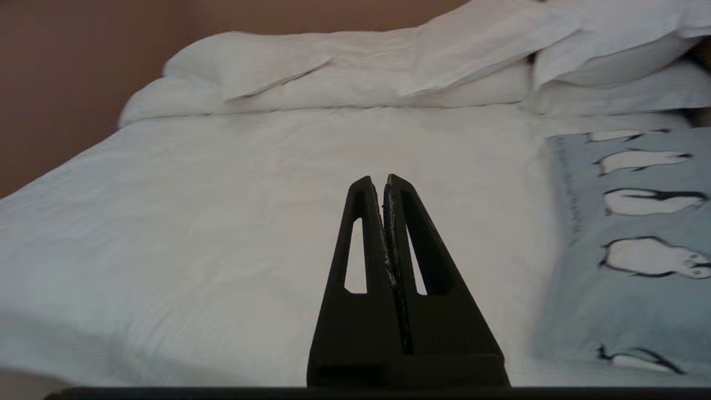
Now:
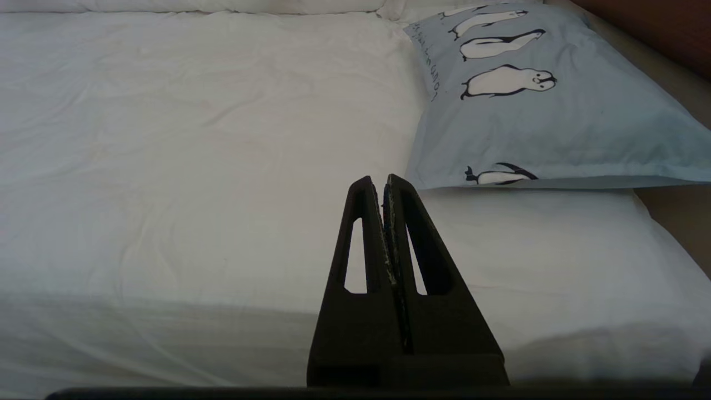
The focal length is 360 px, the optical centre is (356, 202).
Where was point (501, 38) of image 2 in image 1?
[653, 191]
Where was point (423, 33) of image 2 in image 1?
[566, 151]
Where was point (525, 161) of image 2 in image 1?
[671, 353]
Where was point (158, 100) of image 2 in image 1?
[323, 207]
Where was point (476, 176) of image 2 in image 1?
[610, 356]
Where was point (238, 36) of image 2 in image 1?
[386, 135]
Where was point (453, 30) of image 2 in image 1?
[599, 162]
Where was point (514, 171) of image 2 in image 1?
[656, 360]
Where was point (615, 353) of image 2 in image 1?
out of view
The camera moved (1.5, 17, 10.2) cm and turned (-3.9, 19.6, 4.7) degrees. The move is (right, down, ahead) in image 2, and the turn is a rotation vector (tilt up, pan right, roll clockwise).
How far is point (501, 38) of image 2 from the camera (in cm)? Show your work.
Same point in image 1: (653, 191)
Lens distortion: small
Corrected for the turn = (653, 191) rotated by (3.9, -19.6, -4.7) degrees = (485, 155)
Disparity in y = 155 - 38 = 117 px
Pixels from centre = 155 - 202 = -47 px
Depth = (focal length × move down - pixels from centre × move ahead) / disparity = (360 × 17 - (-47) × 10.2) / 117 = (6120 - (-479.4)) / 117 = 6599.4 / 117 = 56.4 cm
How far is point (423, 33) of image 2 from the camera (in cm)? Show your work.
Same point in image 1: (566, 151)
Lens distortion: small
Corrected for the turn = (566, 151) rotated by (3.9, -19.6, -4.7) degrees = (420, 123)
Disparity in y = 123 - 33 = 90 px
Pixels from centre = 123 - 202 = -79 px
Depth = (focal length × move down - pixels from centre × move ahead) / disparity = (360 × 17 - (-79) × 10.2) / 90 = (6120 - (-805.8)) / 90 = 6925.8 / 90 = 77.0 cm
